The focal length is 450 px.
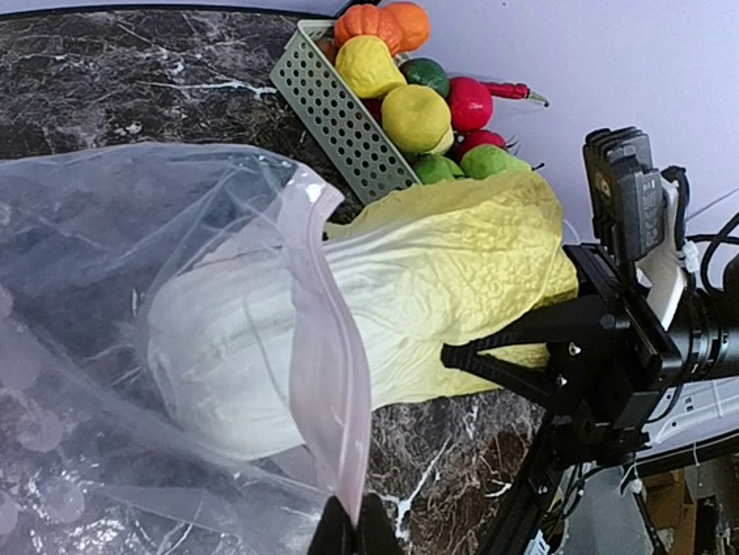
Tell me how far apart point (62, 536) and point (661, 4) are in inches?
33.42

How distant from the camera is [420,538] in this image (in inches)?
14.66

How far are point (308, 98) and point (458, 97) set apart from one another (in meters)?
0.189

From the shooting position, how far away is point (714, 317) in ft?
0.632

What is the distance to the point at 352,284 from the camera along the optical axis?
0.181 metres

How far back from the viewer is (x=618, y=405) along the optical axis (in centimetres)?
18.3

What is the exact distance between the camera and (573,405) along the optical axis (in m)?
0.209

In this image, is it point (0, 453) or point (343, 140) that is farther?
point (343, 140)

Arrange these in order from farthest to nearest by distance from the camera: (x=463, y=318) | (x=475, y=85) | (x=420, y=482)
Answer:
(x=475, y=85) → (x=420, y=482) → (x=463, y=318)

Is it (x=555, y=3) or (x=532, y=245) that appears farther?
(x=555, y=3)

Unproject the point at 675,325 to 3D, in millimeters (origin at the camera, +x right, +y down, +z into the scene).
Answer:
(152, 24, 186)

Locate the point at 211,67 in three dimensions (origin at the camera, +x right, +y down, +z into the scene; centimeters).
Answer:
(-17.3, -23.3, 43.8)

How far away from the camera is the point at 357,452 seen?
3.70 inches

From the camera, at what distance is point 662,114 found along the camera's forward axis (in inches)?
20.88

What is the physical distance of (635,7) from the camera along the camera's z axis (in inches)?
19.29

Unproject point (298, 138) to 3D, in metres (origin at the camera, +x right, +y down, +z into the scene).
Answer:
(-0.079, -0.157, 0.486)

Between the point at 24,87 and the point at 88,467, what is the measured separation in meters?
0.313

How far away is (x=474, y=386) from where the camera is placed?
0.226 meters

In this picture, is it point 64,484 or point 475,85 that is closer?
point 64,484

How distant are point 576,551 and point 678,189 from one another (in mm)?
608

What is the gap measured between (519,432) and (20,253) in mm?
573

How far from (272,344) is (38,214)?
22.2cm

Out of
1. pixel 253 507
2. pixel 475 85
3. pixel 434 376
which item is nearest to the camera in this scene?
pixel 434 376
